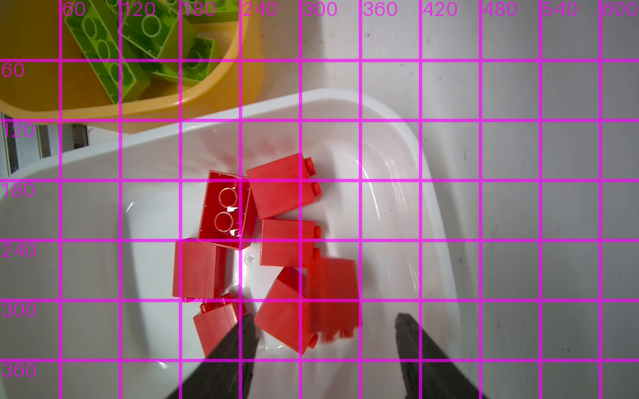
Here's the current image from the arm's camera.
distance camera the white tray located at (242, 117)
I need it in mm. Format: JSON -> {"estimate_mm": 124}
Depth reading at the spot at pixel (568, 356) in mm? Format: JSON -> {"estimate_mm": 170}
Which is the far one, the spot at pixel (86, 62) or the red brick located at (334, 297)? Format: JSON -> {"estimate": "spot at pixel (86, 62)"}
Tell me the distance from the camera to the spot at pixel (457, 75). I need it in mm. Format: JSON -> {"estimate_mm": 178}
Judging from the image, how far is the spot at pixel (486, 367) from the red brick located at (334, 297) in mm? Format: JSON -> {"estimate_mm": 136}
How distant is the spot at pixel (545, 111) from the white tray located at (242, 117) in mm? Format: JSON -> {"estimate_mm": 226}
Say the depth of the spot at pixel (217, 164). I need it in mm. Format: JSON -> {"estimate_mm": 170}
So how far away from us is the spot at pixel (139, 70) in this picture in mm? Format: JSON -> {"estimate_mm": 161}
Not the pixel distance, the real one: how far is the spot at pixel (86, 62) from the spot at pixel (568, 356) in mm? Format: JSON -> {"estimate_mm": 428}
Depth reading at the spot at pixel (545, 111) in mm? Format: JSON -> {"estimate_mm": 175}
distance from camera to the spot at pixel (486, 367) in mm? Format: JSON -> {"estimate_mm": 171}
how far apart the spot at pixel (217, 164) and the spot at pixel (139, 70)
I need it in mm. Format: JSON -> {"estimate_mm": 81}
